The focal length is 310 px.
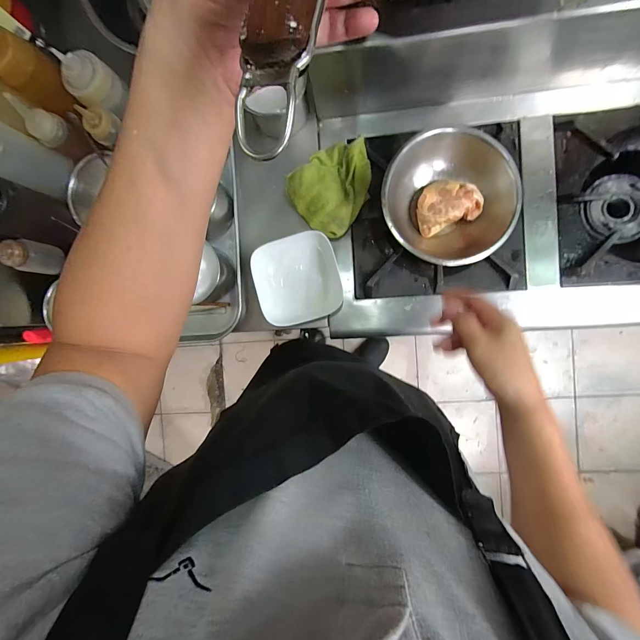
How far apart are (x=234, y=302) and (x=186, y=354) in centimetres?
84.4

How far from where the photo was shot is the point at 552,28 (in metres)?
0.507

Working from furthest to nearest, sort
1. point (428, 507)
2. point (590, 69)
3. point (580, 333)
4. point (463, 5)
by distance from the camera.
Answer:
point (580, 333), point (590, 69), point (463, 5), point (428, 507)

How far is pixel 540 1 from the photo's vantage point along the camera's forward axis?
39.0cm

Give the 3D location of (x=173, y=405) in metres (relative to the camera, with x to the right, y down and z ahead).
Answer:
(-0.655, 0.382, 1.376)

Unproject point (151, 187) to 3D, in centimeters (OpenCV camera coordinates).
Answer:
(-11.1, -8.7, 20.2)

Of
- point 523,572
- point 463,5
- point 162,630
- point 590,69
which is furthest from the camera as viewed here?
point 590,69

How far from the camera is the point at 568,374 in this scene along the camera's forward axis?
1231mm

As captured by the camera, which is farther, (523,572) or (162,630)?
(523,572)

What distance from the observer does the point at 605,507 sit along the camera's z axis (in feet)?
4.176

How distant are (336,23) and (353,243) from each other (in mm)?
368

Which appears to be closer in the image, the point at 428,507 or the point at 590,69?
the point at 428,507

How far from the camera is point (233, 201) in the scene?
565mm

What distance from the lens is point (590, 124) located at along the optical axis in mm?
527

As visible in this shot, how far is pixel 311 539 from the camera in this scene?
16.6 cm

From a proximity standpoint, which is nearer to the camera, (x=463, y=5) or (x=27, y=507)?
(x=27, y=507)

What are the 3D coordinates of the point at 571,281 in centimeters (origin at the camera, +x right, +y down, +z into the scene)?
(43.6, -6.6, 53.3)

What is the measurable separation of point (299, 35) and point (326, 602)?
0.246 m

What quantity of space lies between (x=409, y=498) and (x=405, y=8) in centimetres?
58.1

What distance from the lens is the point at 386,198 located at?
48.4 cm

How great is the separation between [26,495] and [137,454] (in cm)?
5.6

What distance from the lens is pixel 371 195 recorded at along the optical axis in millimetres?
572

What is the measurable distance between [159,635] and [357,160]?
591 millimetres
